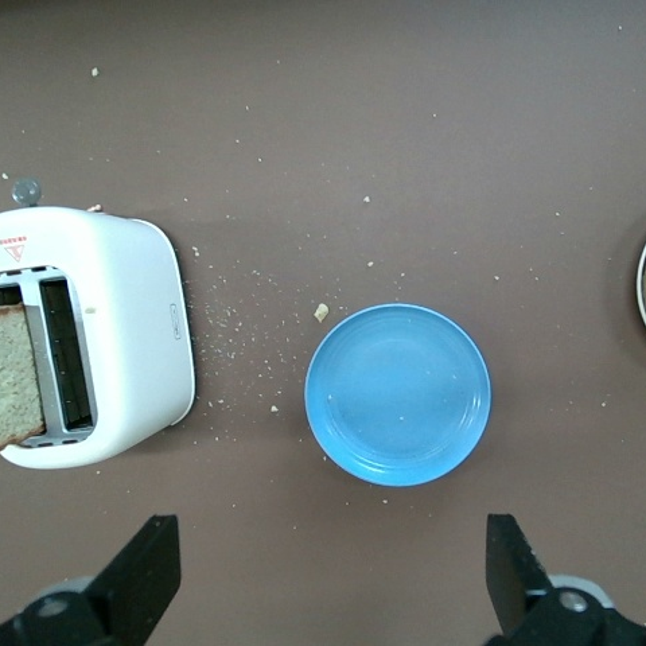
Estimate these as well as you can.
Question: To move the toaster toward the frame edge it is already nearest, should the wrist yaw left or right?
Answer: right

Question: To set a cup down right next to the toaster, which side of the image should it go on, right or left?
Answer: left

